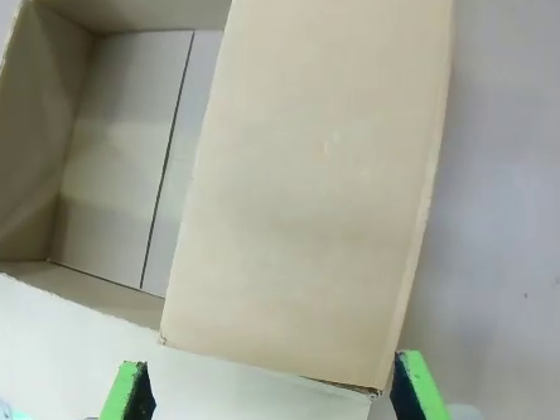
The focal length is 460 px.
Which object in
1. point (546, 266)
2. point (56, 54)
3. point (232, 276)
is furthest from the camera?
point (56, 54)

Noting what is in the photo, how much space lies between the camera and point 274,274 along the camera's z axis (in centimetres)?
22.3

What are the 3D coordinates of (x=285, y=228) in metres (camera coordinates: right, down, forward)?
(0.003, 0.009, 0.224)

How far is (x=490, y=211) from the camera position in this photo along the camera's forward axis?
31.6 centimetres

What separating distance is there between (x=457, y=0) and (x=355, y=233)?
0.798ft

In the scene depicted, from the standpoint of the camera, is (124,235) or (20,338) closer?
(20,338)

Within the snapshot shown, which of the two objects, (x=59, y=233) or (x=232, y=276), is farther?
(x=59, y=233)

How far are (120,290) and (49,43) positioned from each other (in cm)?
24.4

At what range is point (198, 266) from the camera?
22.1 cm

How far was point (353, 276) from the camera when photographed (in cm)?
22.6

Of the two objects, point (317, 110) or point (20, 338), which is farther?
point (20, 338)

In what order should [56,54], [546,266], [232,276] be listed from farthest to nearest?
[56,54], [546,266], [232,276]

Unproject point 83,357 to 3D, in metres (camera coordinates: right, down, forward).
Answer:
(-0.142, 0.106, 0.298)

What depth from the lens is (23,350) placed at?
32.5 centimetres

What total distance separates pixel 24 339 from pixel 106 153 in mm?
190

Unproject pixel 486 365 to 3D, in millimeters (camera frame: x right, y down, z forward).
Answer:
(156, 113, 305)

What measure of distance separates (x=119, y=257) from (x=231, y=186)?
0.223 m

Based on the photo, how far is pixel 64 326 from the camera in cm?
30.3

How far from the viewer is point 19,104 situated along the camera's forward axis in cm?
36.1

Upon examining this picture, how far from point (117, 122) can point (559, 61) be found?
395 millimetres

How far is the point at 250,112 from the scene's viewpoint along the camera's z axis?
0.223 metres

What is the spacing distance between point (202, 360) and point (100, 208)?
8.41 inches

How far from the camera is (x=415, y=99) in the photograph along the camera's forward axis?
22.8cm
